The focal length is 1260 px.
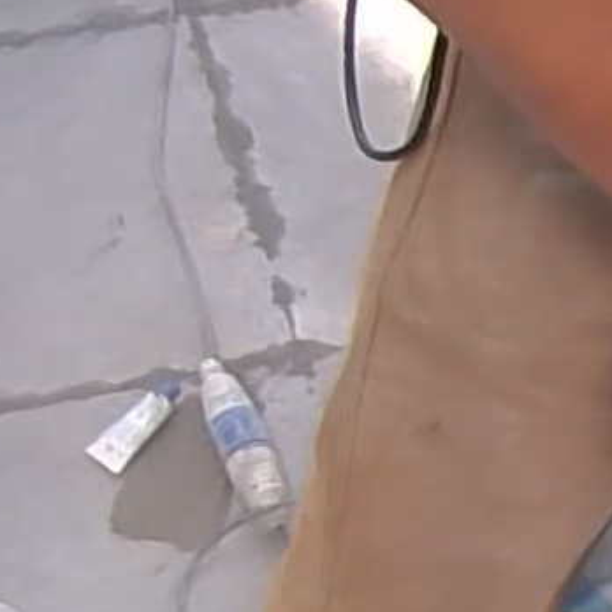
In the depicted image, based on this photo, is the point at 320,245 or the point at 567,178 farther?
the point at 320,245

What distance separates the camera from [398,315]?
1.747 ft

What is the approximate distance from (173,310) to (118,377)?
10.0 cm

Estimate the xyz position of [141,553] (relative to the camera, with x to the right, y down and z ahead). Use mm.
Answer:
(-152, 228, 1149)

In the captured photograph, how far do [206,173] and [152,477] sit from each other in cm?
39.3

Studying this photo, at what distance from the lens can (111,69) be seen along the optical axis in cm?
149.7

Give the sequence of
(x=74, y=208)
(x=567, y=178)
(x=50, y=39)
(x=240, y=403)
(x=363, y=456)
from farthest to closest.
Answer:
1. (x=50, y=39)
2. (x=74, y=208)
3. (x=240, y=403)
4. (x=363, y=456)
5. (x=567, y=178)

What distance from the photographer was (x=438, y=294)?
0.509m

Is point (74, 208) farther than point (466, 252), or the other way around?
point (74, 208)

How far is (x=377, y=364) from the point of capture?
551mm

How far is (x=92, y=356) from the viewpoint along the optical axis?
4.149ft

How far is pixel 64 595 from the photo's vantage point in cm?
110.3

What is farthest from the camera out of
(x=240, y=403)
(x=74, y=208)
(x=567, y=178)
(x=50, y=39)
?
(x=50, y=39)

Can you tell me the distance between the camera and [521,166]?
0.472 metres

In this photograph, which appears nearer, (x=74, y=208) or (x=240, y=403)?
(x=240, y=403)

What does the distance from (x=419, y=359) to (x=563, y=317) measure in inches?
2.76

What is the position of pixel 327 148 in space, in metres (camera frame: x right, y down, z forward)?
(0.023, -0.174, 1.440)

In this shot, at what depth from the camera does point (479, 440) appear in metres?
0.536

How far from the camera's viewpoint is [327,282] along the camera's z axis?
1.344 m

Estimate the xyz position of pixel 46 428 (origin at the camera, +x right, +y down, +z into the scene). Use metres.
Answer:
(-0.253, 0.119, 1.217)

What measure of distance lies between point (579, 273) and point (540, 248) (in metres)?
0.017

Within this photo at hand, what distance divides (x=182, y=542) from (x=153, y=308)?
0.895 feet

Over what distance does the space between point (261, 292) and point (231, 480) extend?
238mm
